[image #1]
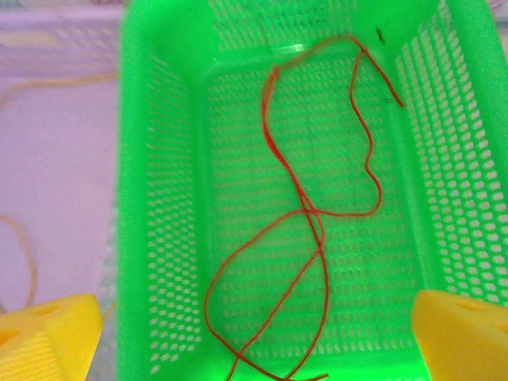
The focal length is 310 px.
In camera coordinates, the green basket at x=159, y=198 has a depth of nine inches.
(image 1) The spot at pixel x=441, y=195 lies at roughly ten inches from the camera.
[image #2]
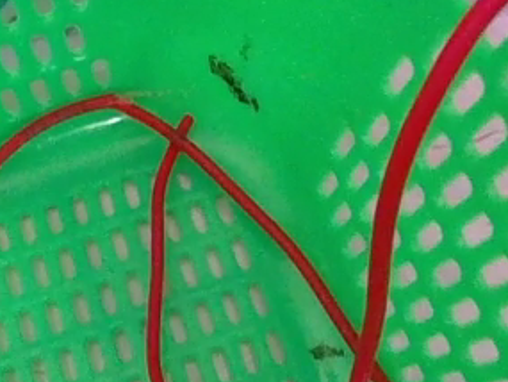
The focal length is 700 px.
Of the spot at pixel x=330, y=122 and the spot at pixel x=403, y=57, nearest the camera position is the spot at pixel x=403, y=57.
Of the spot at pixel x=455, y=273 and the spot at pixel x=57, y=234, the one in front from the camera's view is the spot at pixel x=455, y=273.
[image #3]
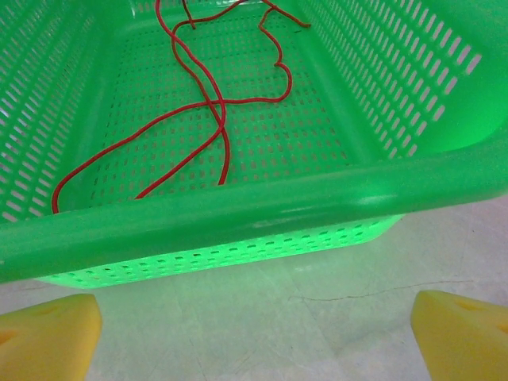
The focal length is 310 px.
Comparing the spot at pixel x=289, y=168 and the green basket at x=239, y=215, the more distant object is the spot at pixel x=289, y=168.
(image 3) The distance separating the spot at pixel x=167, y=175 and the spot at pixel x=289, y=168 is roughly three inches.
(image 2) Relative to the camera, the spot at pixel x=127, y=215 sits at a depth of seven inches.
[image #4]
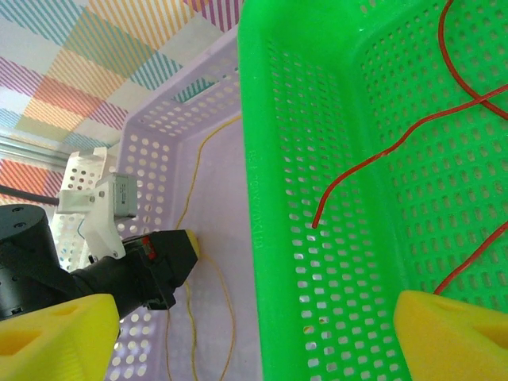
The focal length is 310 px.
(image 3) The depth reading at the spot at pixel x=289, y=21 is thirteen inches.
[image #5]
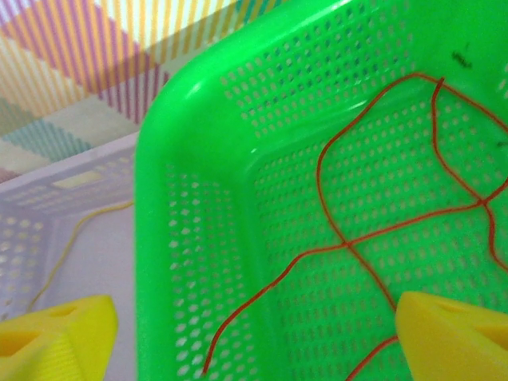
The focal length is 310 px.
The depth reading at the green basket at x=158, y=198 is eight inches.
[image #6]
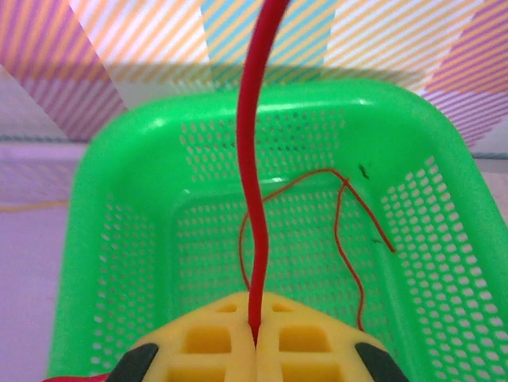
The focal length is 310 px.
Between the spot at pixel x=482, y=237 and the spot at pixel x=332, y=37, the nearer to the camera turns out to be the spot at pixel x=482, y=237.
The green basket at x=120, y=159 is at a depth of nine inches.
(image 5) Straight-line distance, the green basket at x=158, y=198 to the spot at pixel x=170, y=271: two inches.
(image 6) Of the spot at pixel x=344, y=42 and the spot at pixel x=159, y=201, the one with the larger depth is the spot at pixel x=159, y=201.
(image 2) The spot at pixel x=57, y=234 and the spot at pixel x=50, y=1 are two inches apart.
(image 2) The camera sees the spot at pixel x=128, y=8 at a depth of six inches.
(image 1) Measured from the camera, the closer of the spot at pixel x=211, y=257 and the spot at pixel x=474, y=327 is the spot at pixel x=474, y=327.
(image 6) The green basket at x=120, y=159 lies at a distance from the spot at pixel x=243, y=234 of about five inches.
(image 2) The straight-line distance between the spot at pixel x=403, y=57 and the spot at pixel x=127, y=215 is three inches.
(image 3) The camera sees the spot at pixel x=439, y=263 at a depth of six inches.
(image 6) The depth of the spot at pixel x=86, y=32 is nine inches.
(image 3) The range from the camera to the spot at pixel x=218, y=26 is thirteen inches.
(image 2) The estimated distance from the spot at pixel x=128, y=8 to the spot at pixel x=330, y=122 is two inches.
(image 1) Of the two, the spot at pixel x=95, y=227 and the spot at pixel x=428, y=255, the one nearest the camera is the spot at pixel x=428, y=255.
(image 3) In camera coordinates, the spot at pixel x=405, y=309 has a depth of six inches.
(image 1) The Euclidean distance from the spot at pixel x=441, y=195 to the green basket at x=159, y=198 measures nine inches.
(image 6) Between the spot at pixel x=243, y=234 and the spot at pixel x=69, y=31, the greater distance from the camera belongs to the spot at pixel x=243, y=234.
